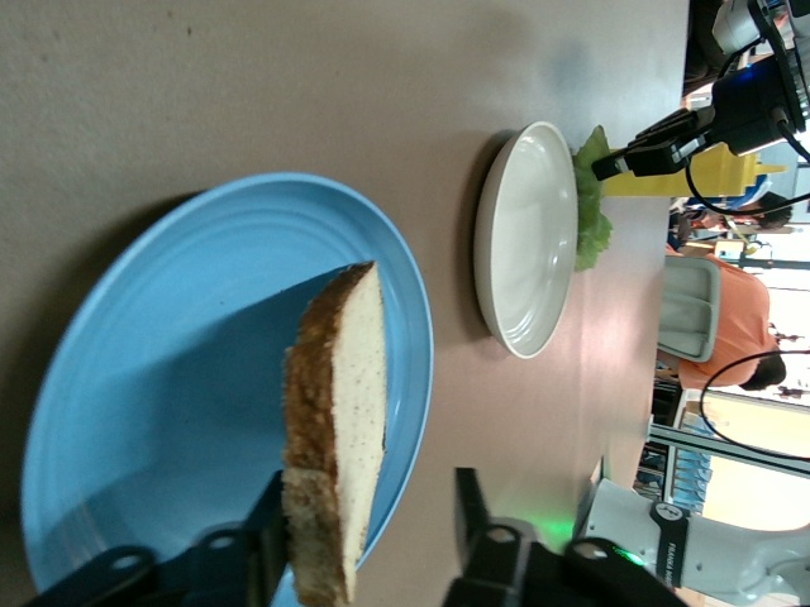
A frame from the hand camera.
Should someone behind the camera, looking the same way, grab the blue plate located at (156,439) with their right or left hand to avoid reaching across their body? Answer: left
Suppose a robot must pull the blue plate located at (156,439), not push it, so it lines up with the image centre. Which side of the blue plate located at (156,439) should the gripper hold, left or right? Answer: right
